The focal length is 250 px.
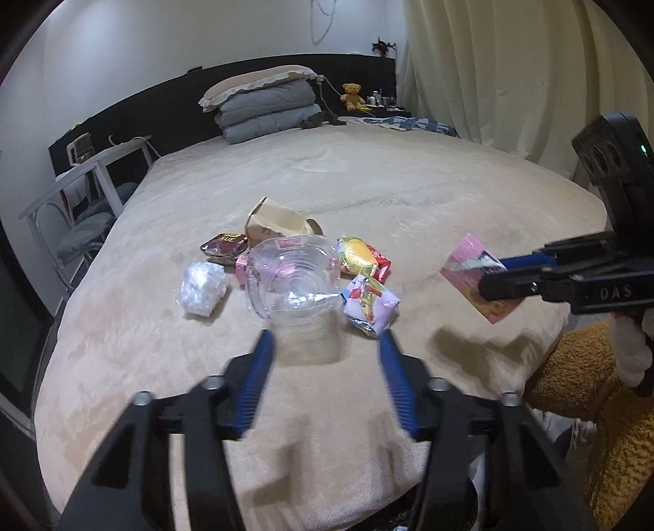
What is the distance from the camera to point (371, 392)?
6.94 inches

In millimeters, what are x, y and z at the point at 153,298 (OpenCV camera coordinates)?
(-220, 32, 261)

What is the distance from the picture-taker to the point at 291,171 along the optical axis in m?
0.565

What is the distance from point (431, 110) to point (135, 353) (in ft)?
6.978

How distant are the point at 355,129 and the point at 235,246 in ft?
3.627

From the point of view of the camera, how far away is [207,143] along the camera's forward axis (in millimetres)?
1343

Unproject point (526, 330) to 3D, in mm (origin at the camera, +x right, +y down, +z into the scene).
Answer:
(213, 62, 207)

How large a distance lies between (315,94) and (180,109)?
1.042m

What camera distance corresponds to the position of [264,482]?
0.411 ft

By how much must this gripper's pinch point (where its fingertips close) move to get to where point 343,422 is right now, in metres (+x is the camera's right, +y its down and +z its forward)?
(0.011, 0.073, 0.029)

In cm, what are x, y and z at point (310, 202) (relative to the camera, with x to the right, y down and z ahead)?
(-3.0, -11.7, 40.8)

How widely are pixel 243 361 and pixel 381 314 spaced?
0.150 m

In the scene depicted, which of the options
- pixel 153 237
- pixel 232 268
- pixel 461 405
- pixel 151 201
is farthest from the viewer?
pixel 151 201

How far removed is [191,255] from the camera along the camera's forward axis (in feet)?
1.019

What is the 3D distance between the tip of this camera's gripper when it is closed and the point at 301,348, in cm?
8.6

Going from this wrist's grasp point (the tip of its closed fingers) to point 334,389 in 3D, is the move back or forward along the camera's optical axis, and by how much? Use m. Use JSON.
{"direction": "forward", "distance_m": 0.049}

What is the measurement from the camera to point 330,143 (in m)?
0.772

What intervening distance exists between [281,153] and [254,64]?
4.320 feet

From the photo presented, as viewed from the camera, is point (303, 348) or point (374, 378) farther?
point (303, 348)

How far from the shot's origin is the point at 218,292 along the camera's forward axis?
0.244 meters

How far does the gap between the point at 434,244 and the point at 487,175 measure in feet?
1.335

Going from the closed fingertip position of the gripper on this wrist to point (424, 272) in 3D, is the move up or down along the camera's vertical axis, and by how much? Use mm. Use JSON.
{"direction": "up", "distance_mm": 35}

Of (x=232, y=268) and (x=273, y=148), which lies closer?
(x=232, y=268)

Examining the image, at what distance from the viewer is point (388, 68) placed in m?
1.710

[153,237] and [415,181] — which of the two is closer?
[153,237]

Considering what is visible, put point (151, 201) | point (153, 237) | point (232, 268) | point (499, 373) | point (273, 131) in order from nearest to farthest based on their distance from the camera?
point (499, 373)
point (232, 268)
point (153, 237)
point (151, 201)
point (273, 131)

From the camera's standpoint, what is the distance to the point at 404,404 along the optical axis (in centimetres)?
7.4
